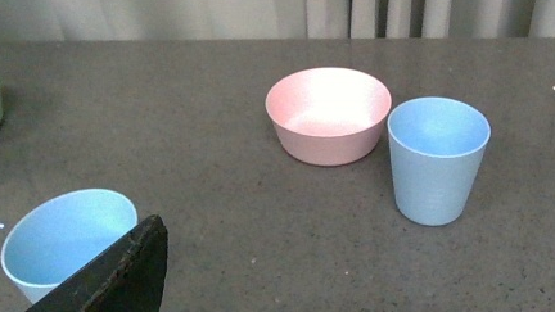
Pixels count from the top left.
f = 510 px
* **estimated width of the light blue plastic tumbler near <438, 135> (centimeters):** 6.6
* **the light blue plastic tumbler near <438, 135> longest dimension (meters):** 0.103
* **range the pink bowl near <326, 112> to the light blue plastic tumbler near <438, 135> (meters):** 0.148
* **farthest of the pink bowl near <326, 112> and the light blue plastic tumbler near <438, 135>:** pink bowl
